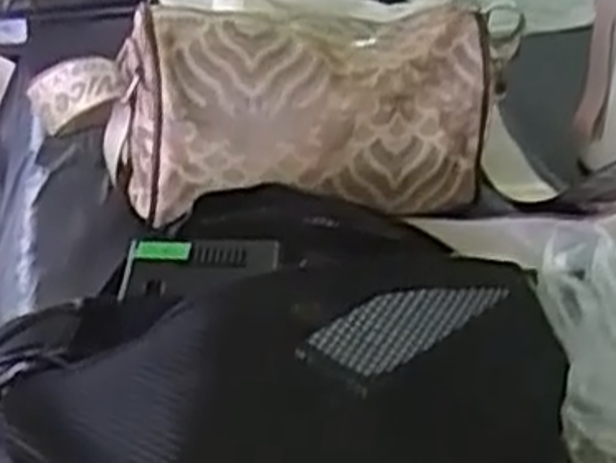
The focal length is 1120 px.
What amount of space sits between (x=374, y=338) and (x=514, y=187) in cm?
28.6

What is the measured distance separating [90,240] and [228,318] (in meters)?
0.227

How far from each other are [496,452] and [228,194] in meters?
0.230

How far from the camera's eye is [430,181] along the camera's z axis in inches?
28.06

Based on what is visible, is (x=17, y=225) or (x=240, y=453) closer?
(x=240, y=453)

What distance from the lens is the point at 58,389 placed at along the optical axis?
20.58 inches

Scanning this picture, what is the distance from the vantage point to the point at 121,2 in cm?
94.2

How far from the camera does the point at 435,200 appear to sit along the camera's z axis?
2.363 ft

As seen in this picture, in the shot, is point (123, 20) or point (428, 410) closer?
point (428, 410)

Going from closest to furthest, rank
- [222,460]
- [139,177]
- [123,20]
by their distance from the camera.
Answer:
[222,460] → [139,177] → [123,20]

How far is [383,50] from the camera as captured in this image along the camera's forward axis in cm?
70.5

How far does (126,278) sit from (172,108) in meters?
0.143

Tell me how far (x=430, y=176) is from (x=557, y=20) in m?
0.397

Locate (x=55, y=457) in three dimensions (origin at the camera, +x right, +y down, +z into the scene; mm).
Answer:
(-112, 100, 490)

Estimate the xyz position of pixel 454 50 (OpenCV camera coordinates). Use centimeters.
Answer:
(9.1, -11.2, 70.4)

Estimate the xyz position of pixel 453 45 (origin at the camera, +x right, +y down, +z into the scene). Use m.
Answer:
(0.090, -0.115, 0.706)

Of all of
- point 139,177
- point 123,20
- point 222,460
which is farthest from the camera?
point 123,20

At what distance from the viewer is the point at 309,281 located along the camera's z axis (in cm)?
51.7

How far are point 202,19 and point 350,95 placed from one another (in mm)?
103

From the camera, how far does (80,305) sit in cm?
54.5

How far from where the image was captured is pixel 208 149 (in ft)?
2.201

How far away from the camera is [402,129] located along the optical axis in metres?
0.696
